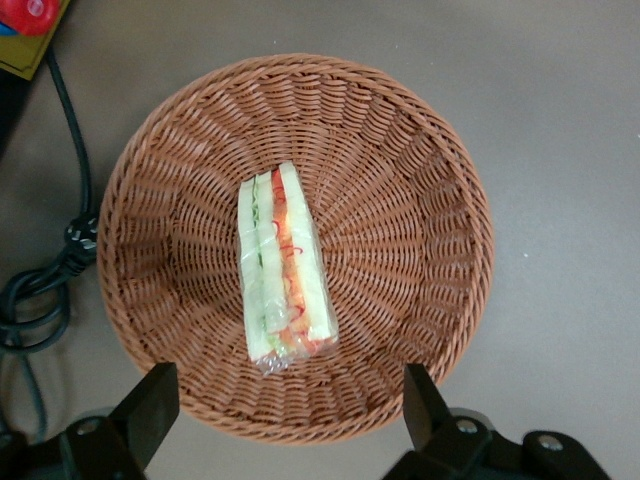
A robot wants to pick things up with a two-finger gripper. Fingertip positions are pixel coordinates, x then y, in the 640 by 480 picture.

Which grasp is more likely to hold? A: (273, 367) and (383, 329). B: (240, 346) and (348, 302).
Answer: B

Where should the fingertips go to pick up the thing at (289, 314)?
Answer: [[220, 315], [353, 295]]

